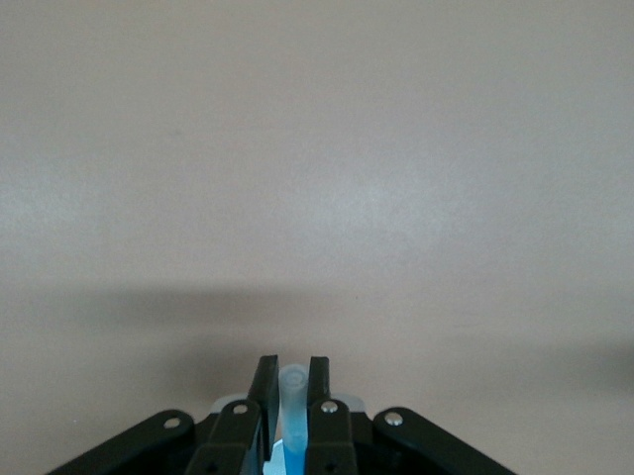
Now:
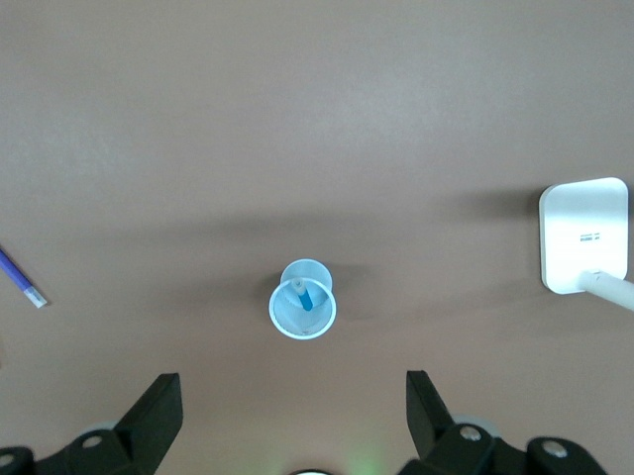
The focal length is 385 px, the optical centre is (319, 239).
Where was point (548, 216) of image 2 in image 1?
out of view
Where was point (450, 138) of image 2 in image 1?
[582, 241]
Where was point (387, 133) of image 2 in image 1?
[478, 220]
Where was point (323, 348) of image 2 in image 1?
out of view
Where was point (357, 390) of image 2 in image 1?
out of view
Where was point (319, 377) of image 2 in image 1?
out of view
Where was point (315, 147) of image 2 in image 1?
[349, 229]
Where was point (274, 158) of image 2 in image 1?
[273, 239]
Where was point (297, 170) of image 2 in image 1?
[312, 266]
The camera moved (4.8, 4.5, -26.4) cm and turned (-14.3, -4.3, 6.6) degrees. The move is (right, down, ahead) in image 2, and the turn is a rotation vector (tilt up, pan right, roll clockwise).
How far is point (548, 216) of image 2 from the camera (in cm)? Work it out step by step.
Same point in image 1: out of view, so can't triangulate
Depth by eye ≈ 55.5 cm
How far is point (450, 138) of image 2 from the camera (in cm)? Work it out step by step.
Same point in image 1: (582, 241)
Lens distortion: small
Without the rotation = (582, 241) rotated by (14.3, 4.3, -6.6) degrees = (632, 105)
Parallax in x = 632 − 450 = 182 px
Pixels from centre = 632 − 319 = 313 px
Depth = (focal length × move right − pixels from centre × move ahead) / parallax = (385 × 4.8 − 313 × (-26.4)) / 182 = (1848 − (-8263.2)) / 182 = 10111.2 / 182 = 55.6 cm
